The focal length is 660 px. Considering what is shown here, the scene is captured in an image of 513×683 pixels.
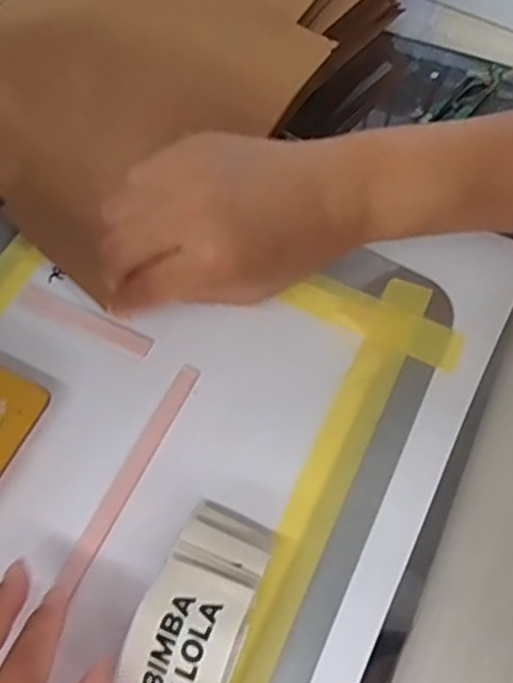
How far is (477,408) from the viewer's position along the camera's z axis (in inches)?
13.27

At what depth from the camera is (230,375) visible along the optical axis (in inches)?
13.58

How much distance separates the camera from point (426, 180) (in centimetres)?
30.6

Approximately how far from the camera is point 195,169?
0.292 m

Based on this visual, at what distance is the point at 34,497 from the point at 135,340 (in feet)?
0.304

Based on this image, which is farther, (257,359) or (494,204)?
(257,359)

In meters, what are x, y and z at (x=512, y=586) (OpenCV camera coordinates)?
(0.122, 0.117, 0.317)

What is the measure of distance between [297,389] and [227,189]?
4.34 inches

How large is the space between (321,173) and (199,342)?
0.111m

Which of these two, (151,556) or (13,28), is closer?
(151,556)

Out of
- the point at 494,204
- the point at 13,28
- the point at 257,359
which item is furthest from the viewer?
the point at 13,28

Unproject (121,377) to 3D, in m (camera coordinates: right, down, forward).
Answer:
(-0.071, 0.019, 0.351)

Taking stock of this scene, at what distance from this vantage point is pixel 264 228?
29.2 cm

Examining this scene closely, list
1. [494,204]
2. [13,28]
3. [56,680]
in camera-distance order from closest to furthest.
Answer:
[56,680], [494,204], [13,28]

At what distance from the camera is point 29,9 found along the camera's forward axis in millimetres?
424

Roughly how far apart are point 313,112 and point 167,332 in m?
0.181

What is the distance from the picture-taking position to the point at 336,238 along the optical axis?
309 mm

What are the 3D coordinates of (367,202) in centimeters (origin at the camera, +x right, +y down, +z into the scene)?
(5.3, -6.6, 30.7)

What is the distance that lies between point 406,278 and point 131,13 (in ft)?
0.760

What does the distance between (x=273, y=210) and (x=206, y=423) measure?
0.376 ft

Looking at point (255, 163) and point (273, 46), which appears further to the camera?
point (273, 46)

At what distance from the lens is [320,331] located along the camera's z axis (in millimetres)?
350

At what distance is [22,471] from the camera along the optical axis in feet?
1.099
